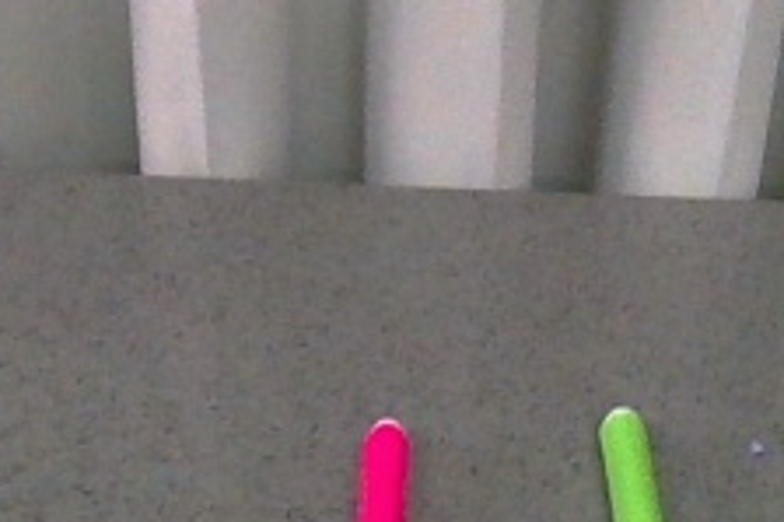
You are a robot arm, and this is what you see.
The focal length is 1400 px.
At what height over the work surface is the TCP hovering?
I'd estimate 10.6 inches.
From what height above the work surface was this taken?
It's 13.2 inches up.
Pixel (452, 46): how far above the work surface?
Its height is 2.8 inches.
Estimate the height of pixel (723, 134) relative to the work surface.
It's 1.3 inches up.
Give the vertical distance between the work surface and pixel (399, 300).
Its height is 0.0 inches.
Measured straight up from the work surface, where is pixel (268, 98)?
It's 1.3 inches up.
